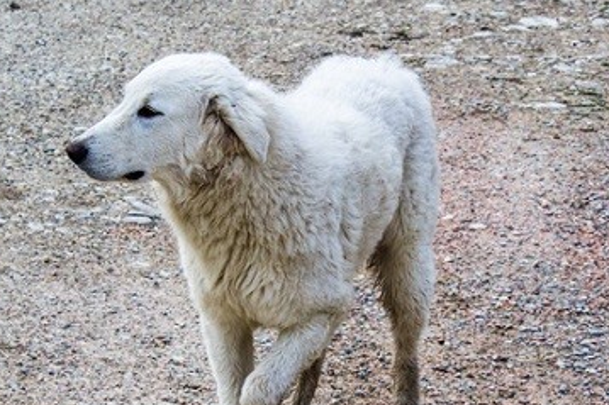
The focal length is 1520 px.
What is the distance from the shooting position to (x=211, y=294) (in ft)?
18.1

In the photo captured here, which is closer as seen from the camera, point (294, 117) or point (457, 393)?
point (294, 117)

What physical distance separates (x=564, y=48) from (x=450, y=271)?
3294 mm

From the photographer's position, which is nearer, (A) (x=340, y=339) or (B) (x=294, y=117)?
(B) (x=294, y=117)

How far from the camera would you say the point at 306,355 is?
5390 mm

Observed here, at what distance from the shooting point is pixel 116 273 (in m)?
7.63

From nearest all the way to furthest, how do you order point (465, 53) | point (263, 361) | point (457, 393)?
point (263, 361) < point (457, 393) < point (465, 53)

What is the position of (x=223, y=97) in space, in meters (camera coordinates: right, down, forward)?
(-0.29, -0.37, 5.32)

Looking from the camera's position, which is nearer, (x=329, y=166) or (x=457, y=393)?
(x=329, y=166)

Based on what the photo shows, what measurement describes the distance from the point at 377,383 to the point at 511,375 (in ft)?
1.98

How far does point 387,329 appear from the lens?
7297 mm

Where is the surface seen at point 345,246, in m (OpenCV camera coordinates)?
(0.15, 0.16, 5.63)

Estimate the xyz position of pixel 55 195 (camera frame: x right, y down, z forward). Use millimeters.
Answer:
(-1401, -38, 8502)

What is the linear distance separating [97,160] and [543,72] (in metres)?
5.53

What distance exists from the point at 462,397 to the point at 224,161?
1891mm

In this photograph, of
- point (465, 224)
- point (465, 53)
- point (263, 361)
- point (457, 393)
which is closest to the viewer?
point (263, 361)

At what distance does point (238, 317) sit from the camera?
18.3 feet

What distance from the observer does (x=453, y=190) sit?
863 cm

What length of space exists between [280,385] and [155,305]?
214cm

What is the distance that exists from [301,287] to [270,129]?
22.7 inches

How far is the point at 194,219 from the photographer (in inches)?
215

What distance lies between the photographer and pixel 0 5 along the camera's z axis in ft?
37.7

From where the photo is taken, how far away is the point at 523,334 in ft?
23.5
